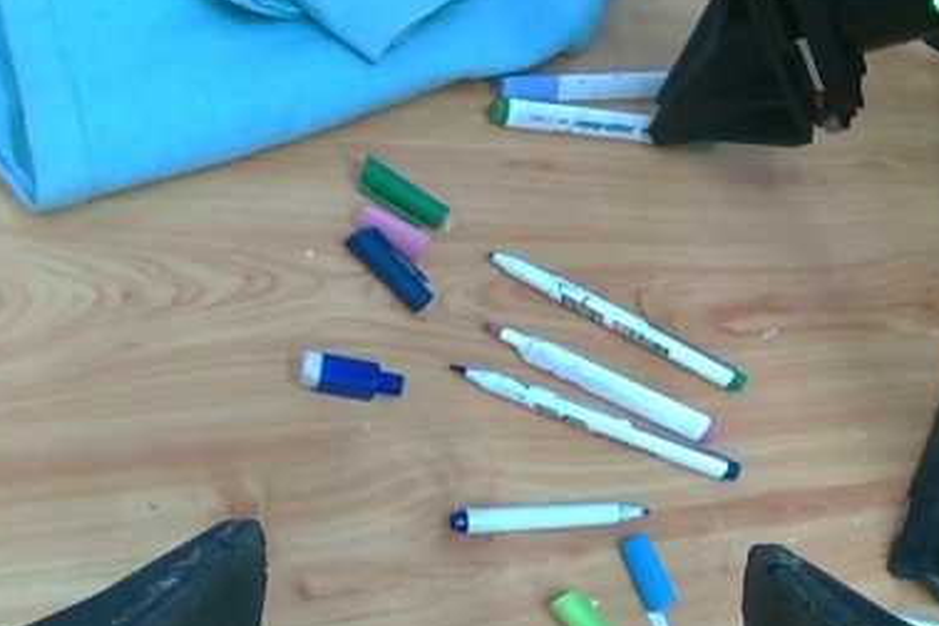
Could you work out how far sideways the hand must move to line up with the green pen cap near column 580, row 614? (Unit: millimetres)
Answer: Right: 27 mm.
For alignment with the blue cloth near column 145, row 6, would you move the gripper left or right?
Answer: Left.
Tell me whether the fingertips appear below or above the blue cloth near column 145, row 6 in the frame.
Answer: Below.
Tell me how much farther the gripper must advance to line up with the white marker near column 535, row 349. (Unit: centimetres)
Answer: 21 cm.
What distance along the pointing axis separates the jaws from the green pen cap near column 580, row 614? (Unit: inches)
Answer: 4 in.
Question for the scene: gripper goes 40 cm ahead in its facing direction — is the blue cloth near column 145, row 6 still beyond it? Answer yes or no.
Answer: No.
